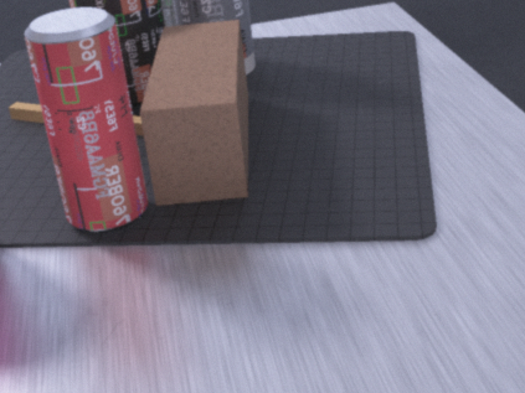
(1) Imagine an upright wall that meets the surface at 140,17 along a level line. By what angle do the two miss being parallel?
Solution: 0°.
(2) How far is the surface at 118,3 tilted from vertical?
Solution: 0°.
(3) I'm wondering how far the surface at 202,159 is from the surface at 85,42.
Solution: 4.4 in.
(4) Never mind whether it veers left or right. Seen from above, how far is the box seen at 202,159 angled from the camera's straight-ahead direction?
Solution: 3°.
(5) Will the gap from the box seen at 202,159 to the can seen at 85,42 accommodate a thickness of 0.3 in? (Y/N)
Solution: N.
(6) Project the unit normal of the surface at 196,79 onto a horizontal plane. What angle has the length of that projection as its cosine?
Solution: 90°.
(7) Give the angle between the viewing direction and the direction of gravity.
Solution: 60°.
